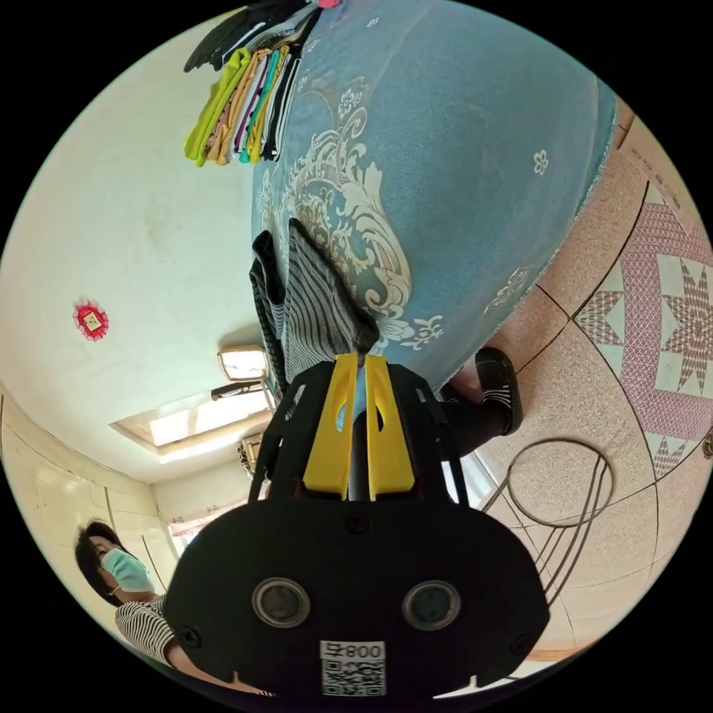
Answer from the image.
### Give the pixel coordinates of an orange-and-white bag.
Not in view.

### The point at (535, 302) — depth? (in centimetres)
45.0 cm.

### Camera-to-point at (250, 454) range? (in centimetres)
245.9 cm.

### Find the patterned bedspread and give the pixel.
(460, 186)

